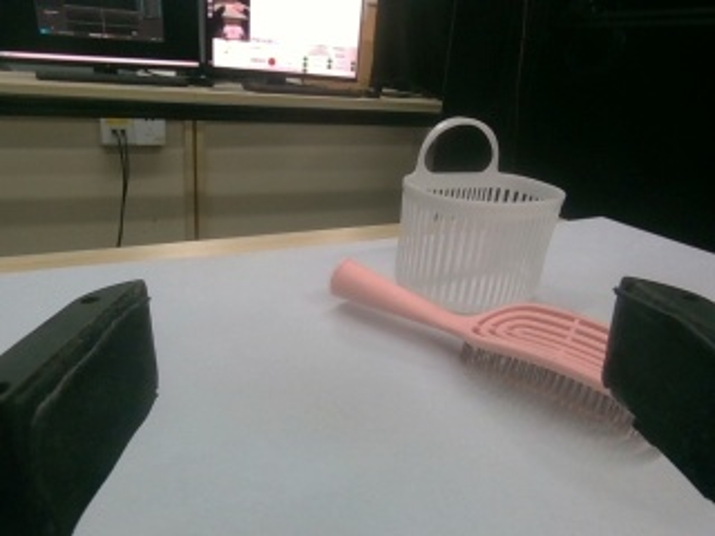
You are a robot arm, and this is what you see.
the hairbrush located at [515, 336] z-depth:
0.30 m
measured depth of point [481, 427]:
0.27 m
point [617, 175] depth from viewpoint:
1.41 m
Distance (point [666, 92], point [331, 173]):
1.00 m
